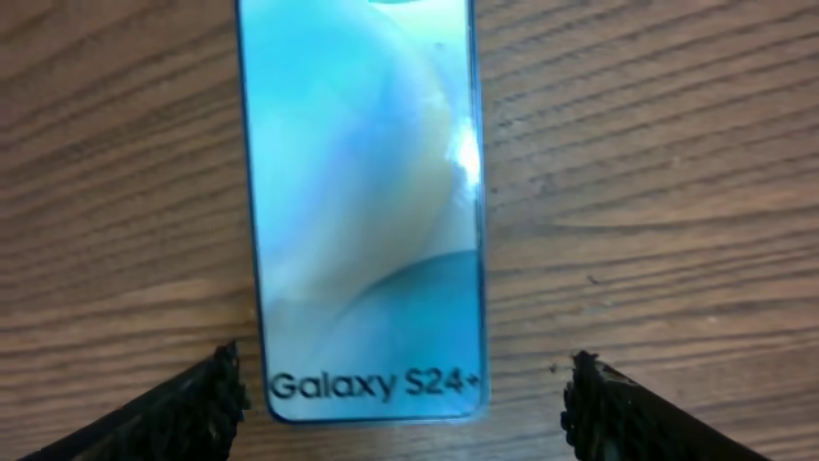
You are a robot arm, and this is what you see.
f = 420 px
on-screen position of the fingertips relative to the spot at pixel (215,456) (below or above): above
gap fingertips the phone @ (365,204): 5.6 cm
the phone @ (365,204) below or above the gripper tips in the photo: above
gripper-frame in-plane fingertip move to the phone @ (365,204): left 1.3 cm / up 2.3 cm
